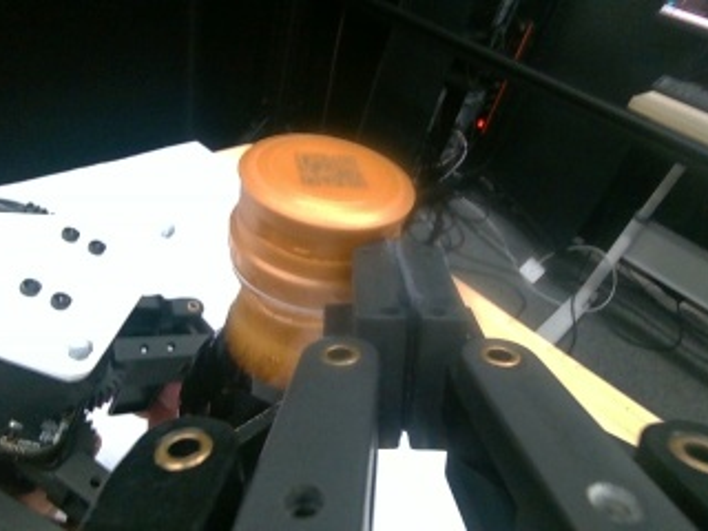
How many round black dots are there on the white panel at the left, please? Four black dots
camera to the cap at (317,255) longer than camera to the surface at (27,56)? no
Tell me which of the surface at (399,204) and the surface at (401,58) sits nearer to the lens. Should be the surface at (399,204).
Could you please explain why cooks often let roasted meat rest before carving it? Resting lets the juices settle back into the meat, so it stays moist when it is cut.
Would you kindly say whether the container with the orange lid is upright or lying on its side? It's upright
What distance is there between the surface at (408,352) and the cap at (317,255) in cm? It comes to 3 cm.
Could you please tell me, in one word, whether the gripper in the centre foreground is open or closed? Closed
